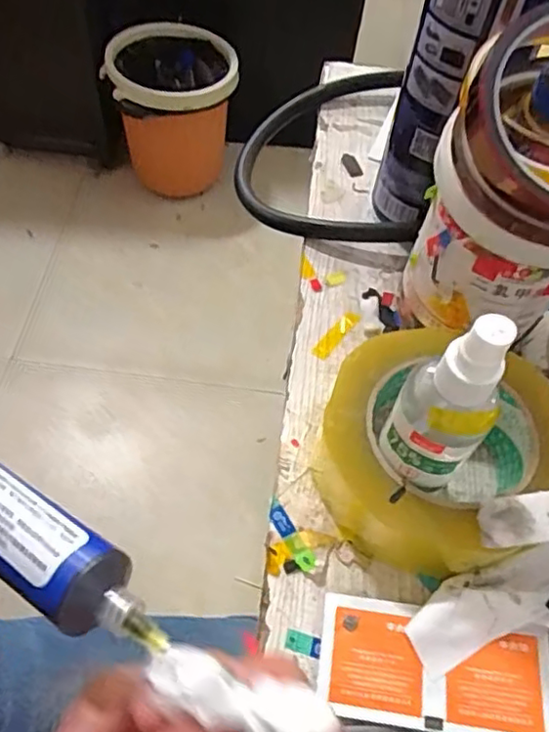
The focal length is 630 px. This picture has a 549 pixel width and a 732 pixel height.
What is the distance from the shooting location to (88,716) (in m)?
0.173

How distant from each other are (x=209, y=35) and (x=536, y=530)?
1.314 meters

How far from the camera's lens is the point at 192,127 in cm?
140.0

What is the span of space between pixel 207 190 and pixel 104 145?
272 mm

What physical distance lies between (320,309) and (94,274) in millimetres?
1091

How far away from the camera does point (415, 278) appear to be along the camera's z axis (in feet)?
1.154

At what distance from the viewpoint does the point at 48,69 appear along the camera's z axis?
1419 millimetres

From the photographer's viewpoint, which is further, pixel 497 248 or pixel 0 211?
pixel 0 211

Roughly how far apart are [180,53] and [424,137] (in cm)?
114.8

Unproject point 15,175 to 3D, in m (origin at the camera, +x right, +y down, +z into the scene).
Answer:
(-0.614, -0.451, 1.468)

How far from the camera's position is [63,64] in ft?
4.603

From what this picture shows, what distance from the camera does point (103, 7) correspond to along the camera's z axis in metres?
1.324

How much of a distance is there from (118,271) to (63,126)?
397mm

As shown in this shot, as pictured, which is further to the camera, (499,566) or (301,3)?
(301,3)

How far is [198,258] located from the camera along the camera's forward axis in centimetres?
142.9

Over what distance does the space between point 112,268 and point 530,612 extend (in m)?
1.250

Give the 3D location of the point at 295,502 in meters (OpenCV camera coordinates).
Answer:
(0.011, 0.071, 0.326)

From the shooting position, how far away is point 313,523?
32.0 cm

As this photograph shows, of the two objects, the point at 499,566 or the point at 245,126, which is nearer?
the point at 499,566

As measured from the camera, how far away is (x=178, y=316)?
1.353 meters

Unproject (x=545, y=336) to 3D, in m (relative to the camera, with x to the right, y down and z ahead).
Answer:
(0.162, -0.018, 0.381)

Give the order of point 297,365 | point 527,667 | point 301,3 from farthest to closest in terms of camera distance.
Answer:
1. point 301,3
2. point 297,365
3. point 527,667

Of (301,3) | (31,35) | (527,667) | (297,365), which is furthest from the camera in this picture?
(31,35)
